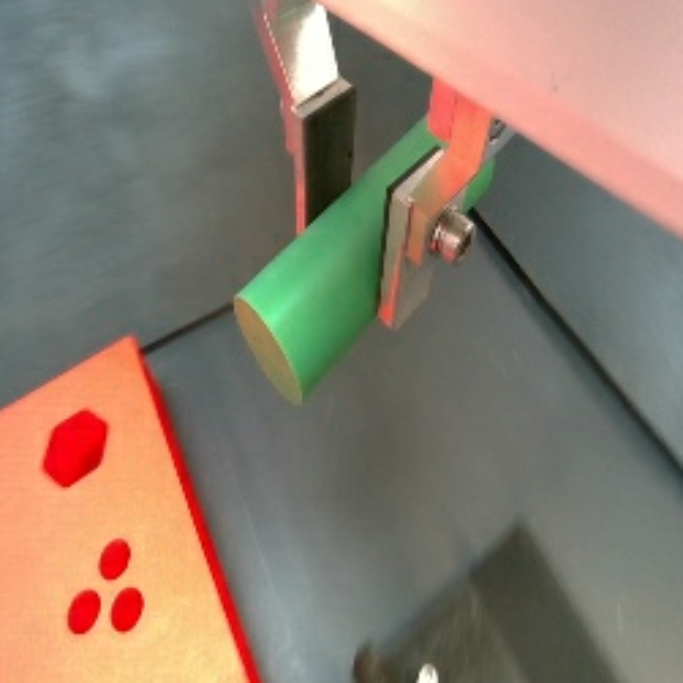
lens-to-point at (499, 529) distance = 260 mm.
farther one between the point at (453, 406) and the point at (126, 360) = The point at (453, 406).
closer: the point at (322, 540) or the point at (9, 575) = The point at (9, 575).
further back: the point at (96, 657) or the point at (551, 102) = The point at (96, 657).
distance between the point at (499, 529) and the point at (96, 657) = 220 mm.
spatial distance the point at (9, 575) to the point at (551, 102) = 260 mm.
